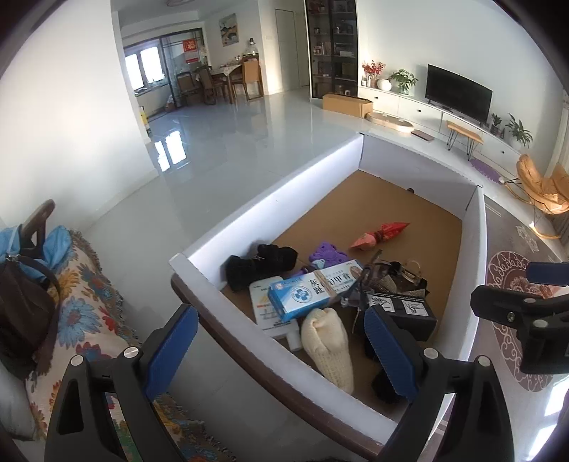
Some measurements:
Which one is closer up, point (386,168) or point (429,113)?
Should be point (386,168).
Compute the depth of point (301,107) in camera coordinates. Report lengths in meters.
Approximately 2.74 m.
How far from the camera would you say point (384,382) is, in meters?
Approximately 0.18 m.
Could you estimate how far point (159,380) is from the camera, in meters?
It's roughly 0.06 m from the lens.
